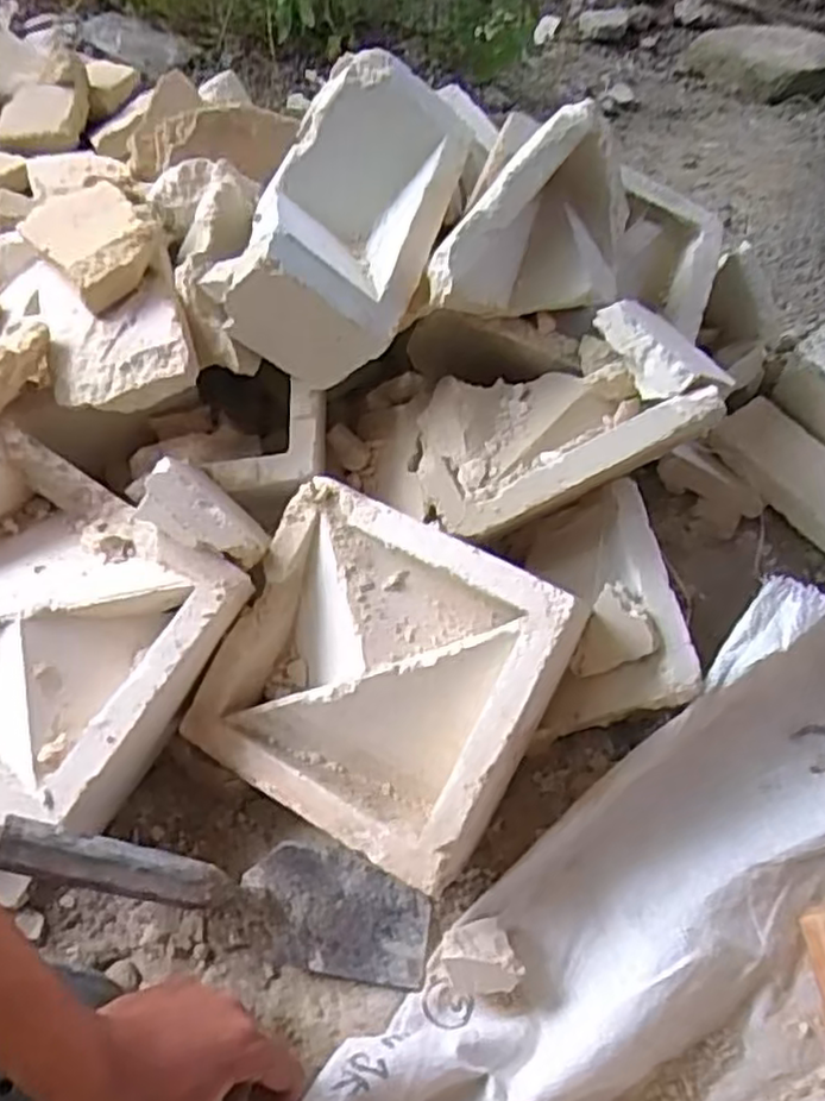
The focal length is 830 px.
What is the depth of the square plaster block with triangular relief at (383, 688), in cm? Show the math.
Edge pixels: (457, 539), (313, 827)
Actual size ≈ 21.3 cm
Size in the image = √((457 − 313)² + (827 − 539)²) = 322 px
Depth = focal length × actual size / size in the image = 830 × 21.3 / 322 = 54.9 cm
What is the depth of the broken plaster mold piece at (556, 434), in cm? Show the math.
Edge pixels: (423, 494), (711, 359)
Actual size ≈ 23.0 cm
Size in the image = √((711 − 423)² + (494 − 359)²) = 318 px
Depth = focal length × actual size / size in the image = 830 × 23.0 / 318 = 60.0 cm
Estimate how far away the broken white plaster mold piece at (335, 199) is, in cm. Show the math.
Edge pixels: (430, 88), (263, 360)
Actual size ≈ 22.1 cm
Size in the image = √((430 − 263)² + (360 − 88)²) = 319 px
Depth = focal length × actual size / size in the image = 830 × 22.1 / 319 = 57.5 cm
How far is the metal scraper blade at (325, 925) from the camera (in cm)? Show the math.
Edge pixels: (240, 883), (431, 921)
Actual size ≈ 12.4 cm
Size in the image = √((431 − 240)² + (921 − 883)²) = 195 px
Depth = focal length × actual size / size in the image = 830 × 12.4 / 195 = 52.8 cm
